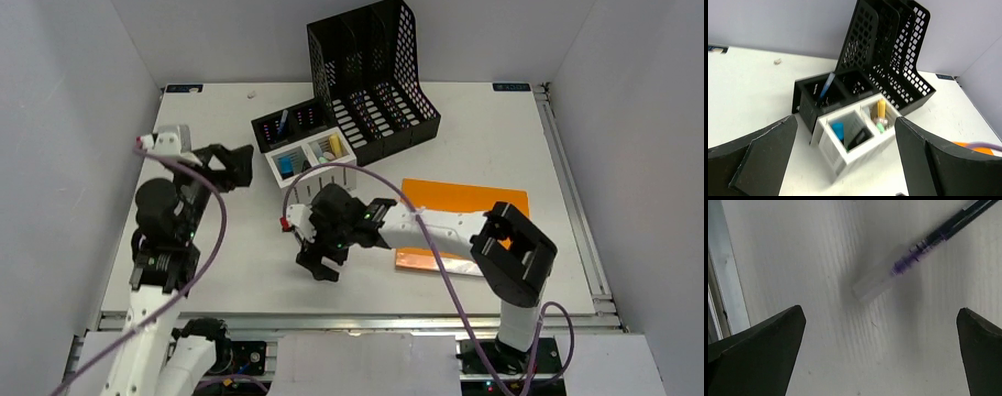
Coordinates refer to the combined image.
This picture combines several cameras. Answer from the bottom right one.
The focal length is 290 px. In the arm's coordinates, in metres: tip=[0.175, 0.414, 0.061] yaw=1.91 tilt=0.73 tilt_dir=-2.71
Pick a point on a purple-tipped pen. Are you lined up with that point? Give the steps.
Purple-tipped pen: at (956, 223)
Where the gripper would land if it went straight down: (888, 296)
Offset right in the image ≈ 0.041 m
Offset up in the image ≈ 0.047 m
Image right, in the arm's axes = (cos(yaw), sin(yaw)) = (cos(1.91), sin(1.91)) = (-0.333, 0.943)
Image up, in the arm's axes = (-sin(yaw), cos(yaw)) = (-0.943, -0.333)
Move = offset right * image right + offset up * image up = 0.041 * (-0.333, 0.943) + 0.047 * (-0.943, -0.333) = (-0.058, 0.023) m
New position = tip + move = (0.175, 0.414) + (-0.058, 0.023) = (0.117, 0.437) m
Distance to move = sqrt((-0.058)^2 + 0.023^2) = 0.062 m
Lined up (within 0.02 m)? 0.062 >= 0.02, so no
